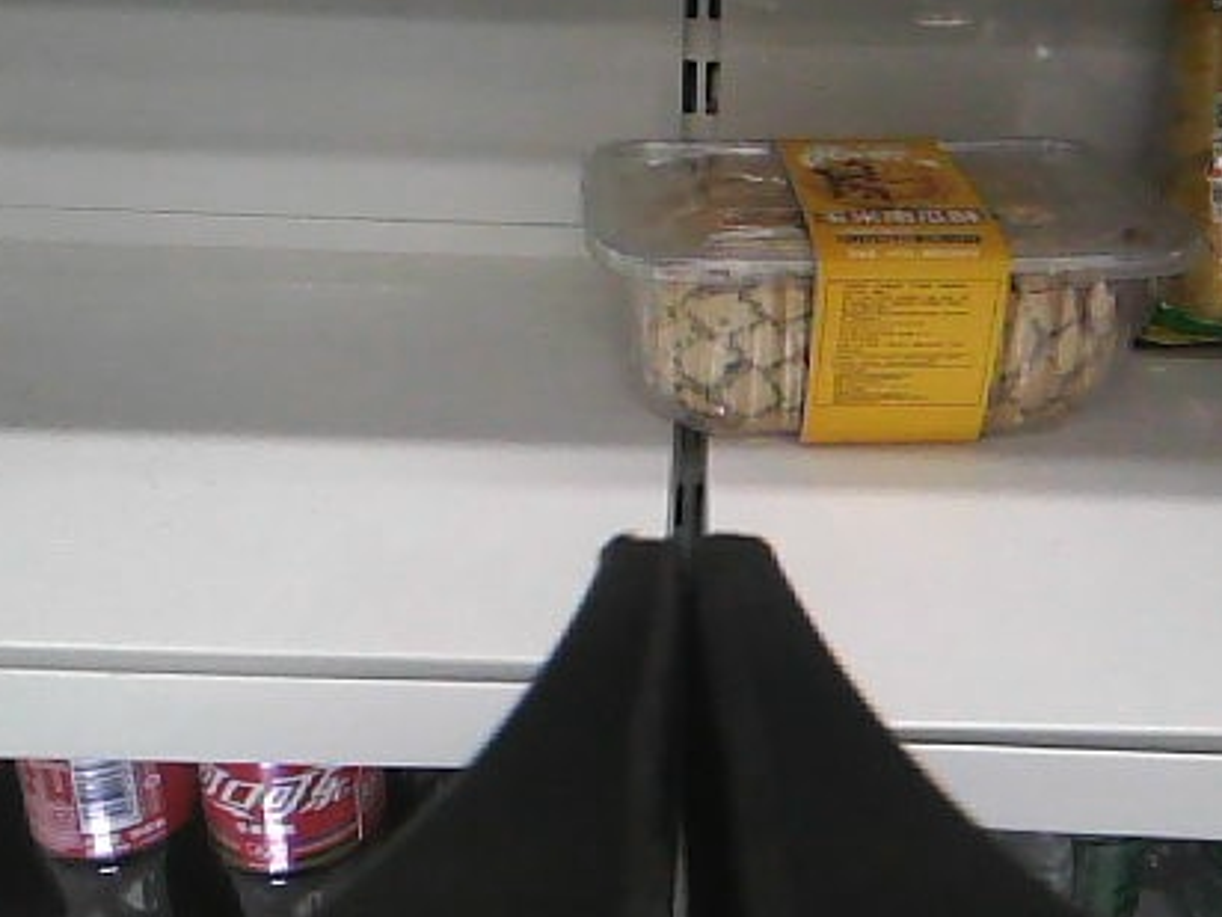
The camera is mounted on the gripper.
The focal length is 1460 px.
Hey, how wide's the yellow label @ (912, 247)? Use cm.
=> 7.1 cm
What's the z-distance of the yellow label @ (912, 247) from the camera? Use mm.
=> 548 mm
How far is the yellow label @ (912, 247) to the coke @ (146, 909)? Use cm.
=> 44.0 cm
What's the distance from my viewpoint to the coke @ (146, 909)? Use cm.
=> 64.1 cm
